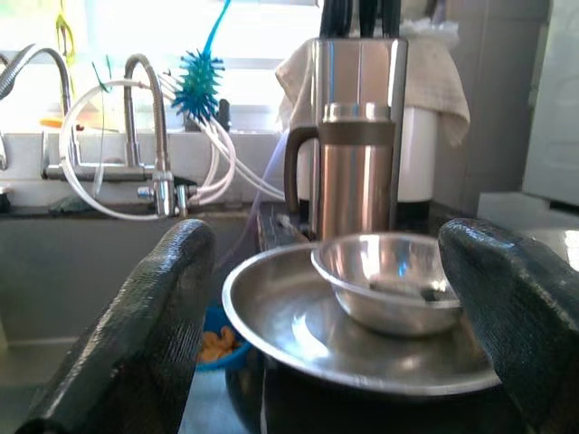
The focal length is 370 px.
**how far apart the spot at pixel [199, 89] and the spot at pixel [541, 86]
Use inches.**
about 19.4 in

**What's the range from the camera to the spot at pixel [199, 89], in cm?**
about 45.8 cm

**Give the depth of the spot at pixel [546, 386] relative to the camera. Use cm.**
about 6.4 cm

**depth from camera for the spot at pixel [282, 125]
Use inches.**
about 25.2 in

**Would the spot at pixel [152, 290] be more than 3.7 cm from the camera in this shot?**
yes

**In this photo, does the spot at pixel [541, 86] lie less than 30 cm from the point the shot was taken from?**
no

